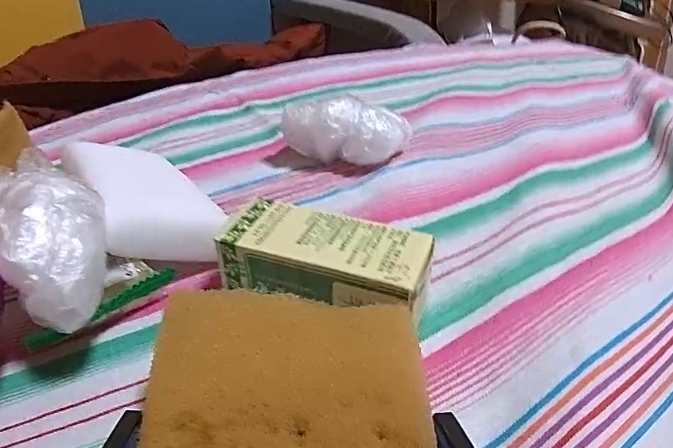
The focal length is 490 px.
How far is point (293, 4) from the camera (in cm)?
80.9
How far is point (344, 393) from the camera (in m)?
0.104
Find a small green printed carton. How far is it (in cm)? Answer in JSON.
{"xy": [330, 256], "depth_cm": 15.3}
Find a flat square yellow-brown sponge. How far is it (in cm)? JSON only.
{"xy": [289, 417], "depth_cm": 10.1}
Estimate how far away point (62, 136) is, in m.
0.323
